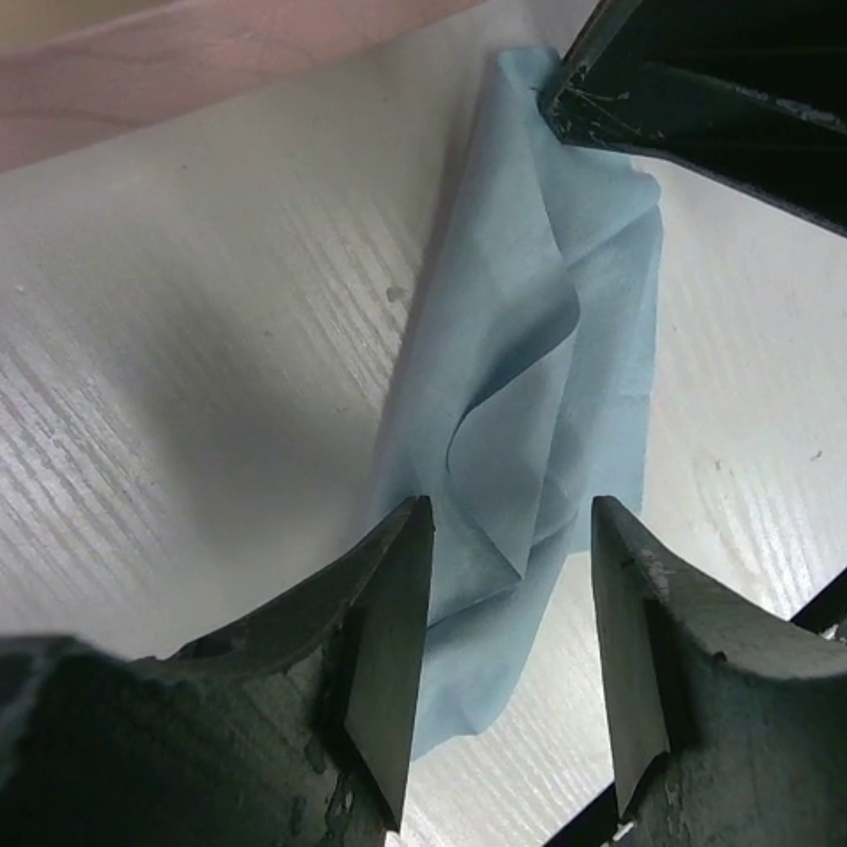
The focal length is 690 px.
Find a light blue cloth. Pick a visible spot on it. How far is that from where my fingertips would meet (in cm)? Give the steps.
Where the fingertips would meet: at (507, 511), depth ≈ 14.9 cm
Light blue cloth: at (517, 419), depth ≈ 15.2 cm
Ahead = object depth − fingertip depth = 15.2 − 14.9 = 0.3 cm
Right of the fingertips ≈ 0.2 cm
Down from the fingertips ≈ -2.0 cm
Total distance = √(ahead² + right² + down²) = √(0.3² + 0.2² + (-2.0)²) = 2.0 cm
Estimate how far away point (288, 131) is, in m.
0.133
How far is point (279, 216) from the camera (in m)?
0.134
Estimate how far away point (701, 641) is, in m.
0.073
